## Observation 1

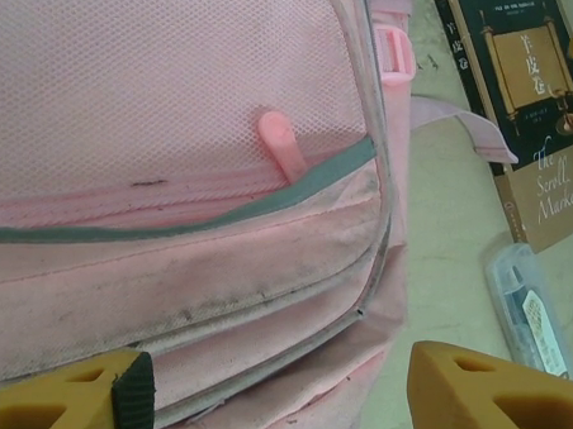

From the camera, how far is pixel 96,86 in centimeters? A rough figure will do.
17
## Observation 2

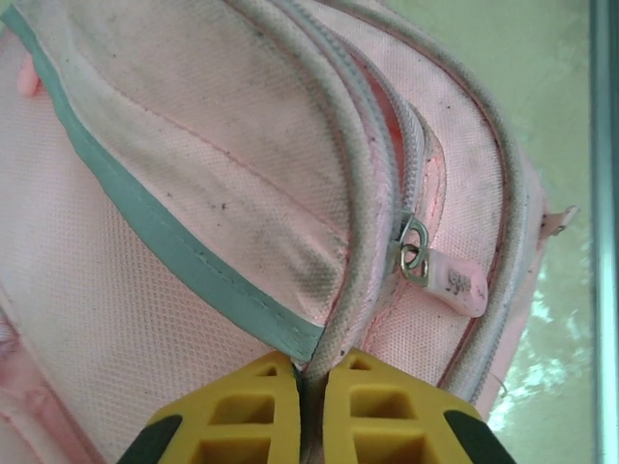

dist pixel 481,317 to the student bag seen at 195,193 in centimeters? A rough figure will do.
8
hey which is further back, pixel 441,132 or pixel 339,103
pixel 441,132
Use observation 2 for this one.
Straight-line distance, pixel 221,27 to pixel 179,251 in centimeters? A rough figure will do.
5
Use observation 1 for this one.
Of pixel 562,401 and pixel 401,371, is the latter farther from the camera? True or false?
true
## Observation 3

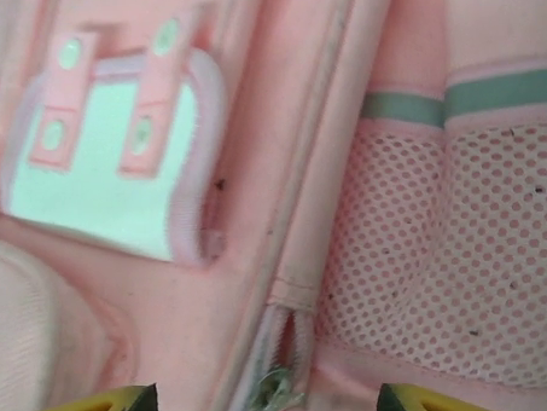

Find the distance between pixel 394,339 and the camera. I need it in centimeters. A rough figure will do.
13
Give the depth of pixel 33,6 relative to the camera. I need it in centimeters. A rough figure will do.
23
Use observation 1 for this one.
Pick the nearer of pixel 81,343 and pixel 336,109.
pixel 81,343
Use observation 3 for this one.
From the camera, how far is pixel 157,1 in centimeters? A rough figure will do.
18
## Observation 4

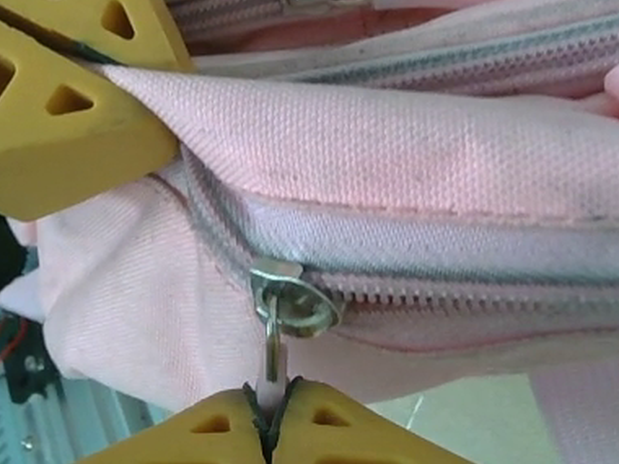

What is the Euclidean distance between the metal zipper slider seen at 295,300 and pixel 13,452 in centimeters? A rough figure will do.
41
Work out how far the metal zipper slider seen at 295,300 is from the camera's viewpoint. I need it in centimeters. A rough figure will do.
9
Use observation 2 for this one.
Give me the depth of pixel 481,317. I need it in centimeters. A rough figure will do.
10
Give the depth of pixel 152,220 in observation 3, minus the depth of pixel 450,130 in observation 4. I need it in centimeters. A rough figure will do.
7
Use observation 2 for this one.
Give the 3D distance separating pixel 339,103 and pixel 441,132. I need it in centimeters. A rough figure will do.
5
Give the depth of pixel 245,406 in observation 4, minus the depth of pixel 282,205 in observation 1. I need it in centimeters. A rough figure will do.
-10
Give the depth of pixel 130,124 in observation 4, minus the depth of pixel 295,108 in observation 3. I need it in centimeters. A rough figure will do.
-5
